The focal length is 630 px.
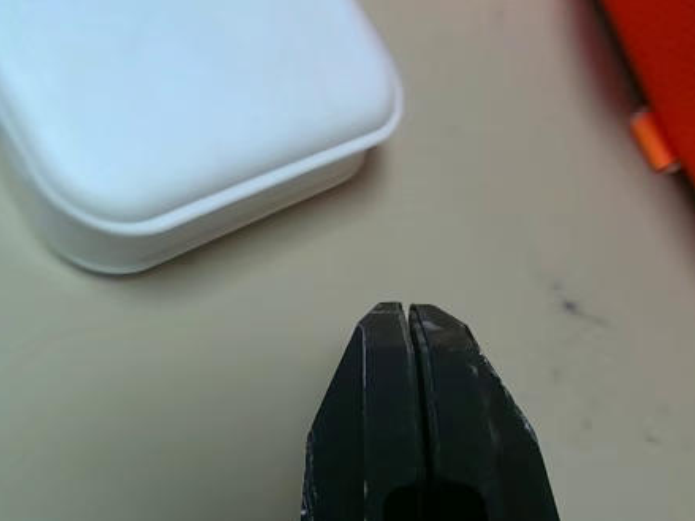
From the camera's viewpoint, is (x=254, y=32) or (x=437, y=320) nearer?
(x=437, y=320)

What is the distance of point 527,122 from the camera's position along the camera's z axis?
8.55 inches

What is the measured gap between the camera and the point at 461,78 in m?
0.214

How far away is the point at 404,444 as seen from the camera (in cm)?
8.6

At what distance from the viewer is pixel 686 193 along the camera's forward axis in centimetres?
23.7

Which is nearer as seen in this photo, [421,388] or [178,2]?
[421,388]

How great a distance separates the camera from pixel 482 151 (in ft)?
0.675

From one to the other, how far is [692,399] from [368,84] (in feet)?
0.478

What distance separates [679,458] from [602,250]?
0.070 m

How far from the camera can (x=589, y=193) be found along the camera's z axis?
0.711 feet

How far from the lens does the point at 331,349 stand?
0.162 m

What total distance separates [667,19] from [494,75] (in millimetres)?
60

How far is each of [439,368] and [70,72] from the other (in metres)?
0.103

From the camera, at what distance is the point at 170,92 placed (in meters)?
0.146

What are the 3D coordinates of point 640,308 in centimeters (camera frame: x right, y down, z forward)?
(9.8, 1.6, 20.6)

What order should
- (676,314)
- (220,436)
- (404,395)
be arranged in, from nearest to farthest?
(404,395), (220,436), (676,314)

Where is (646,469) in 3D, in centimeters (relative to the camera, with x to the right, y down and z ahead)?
(9.1, 6.3, 18.4)

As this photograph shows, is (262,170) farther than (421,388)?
Yes

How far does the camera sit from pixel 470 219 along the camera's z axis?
0.636 feet

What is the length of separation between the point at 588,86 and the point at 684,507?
0.494 feet

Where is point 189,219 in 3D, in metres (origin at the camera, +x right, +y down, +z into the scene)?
(-0.035, -0.009, 0.139)

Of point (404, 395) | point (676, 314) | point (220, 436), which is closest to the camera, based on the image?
point (404, 395)

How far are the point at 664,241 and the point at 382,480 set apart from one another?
18.2cm
